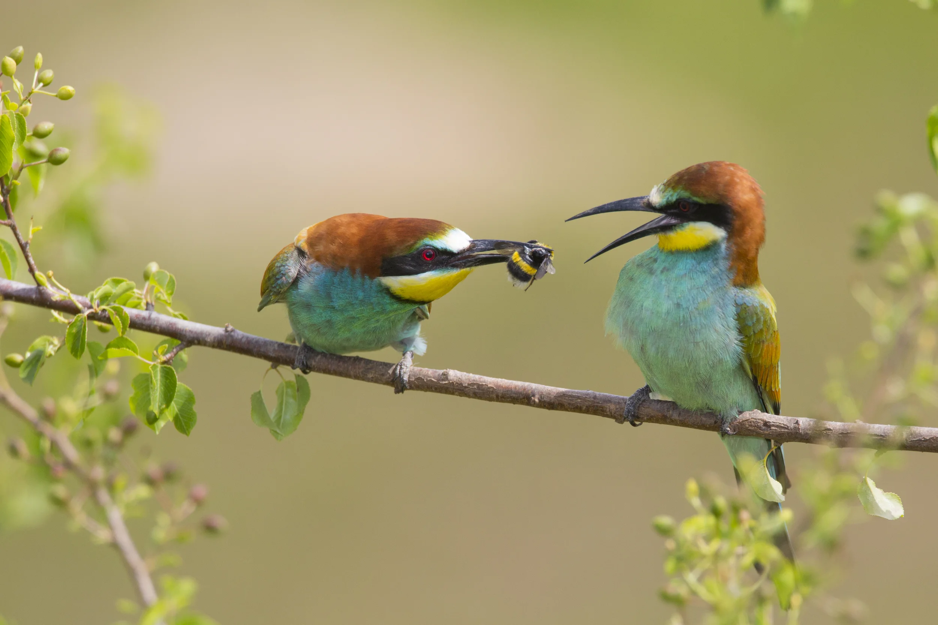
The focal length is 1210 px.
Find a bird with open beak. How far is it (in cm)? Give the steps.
Location: (702, 305)
Edge pixels: (674, 176), (787, 556)
Apparent size = √((787 − 674)² + (556 − 176)²) = 396 px
True size ≈ 14.7 cm
Depth = focal length × true size ÷ apparent size = 1210 × 14.7 ÷ 396 = 44.9 cm
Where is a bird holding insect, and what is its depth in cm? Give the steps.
Location: (381, 281)
Edge pixels: (260, 303), (550, 250)
Apparent size = √((550 − 260)² + (303 − 250)²) = 295 px
True size ≈ 11.2 cm
Depth = focal length × true size ÷ apparent size = 1210 × 11.2 ÷ 295 = 45.9 cm
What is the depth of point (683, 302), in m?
0.449
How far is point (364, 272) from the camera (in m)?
0.460
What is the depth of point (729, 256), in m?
0.447
